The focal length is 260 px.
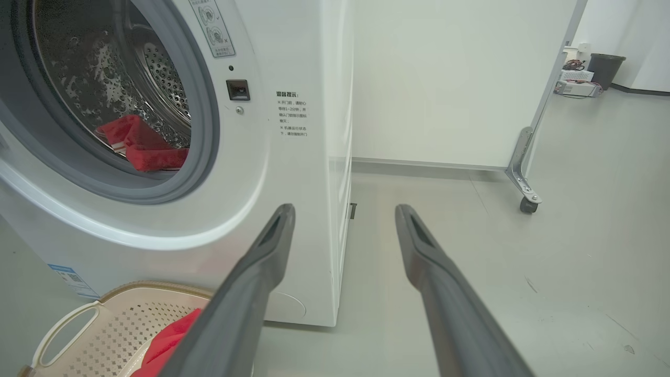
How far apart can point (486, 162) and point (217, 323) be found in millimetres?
1099

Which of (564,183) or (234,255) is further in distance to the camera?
(564,183)

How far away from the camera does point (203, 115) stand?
29.3cm

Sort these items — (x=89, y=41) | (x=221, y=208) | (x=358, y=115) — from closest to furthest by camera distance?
(x=221, y=208), (x=89, y=41), (x=358, y=115)

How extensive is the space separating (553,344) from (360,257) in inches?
17.79

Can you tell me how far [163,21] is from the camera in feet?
0.800

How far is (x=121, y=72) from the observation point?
603 millimetres

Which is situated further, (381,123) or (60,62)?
(381,123)

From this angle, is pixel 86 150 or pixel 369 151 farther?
pixel 369 151

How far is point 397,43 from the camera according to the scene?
77.9 cm

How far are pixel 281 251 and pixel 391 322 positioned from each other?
1.754 feet

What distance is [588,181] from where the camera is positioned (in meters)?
1.000

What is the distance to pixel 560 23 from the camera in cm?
70.2

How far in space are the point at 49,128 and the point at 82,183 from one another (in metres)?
0.105

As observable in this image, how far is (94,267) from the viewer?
1.563 feet

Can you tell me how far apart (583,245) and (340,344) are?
75.7cm

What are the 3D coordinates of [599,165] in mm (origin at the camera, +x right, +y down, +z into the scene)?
(1218, -193, 1118)

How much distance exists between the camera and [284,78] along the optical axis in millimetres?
248

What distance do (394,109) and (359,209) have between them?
370mm

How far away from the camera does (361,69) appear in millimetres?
836

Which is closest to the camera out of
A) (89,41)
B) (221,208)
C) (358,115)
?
(221,208)

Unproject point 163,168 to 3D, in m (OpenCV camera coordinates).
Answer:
(-0.278, -0.065, 0.413)

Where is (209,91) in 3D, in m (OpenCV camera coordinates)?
(-0.137, -0.129, 0.280)
